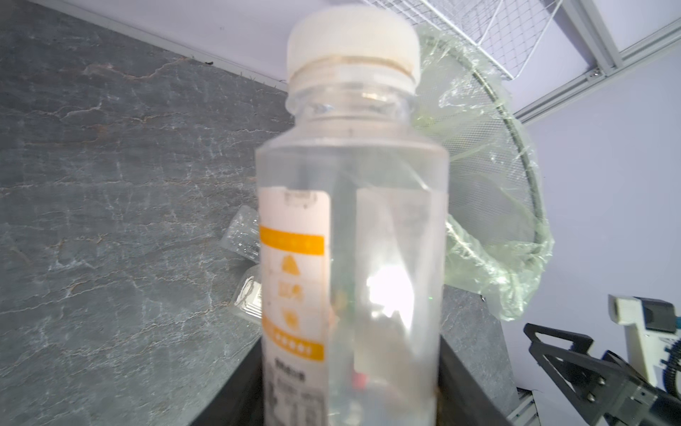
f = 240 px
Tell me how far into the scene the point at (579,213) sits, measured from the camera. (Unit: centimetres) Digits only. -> 60.2
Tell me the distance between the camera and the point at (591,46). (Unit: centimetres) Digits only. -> 48.1
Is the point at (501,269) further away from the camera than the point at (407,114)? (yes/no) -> Yes
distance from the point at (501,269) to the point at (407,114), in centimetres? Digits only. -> 18.8
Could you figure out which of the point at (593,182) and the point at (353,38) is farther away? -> point at (593,182)
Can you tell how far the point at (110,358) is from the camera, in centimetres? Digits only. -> 26.1
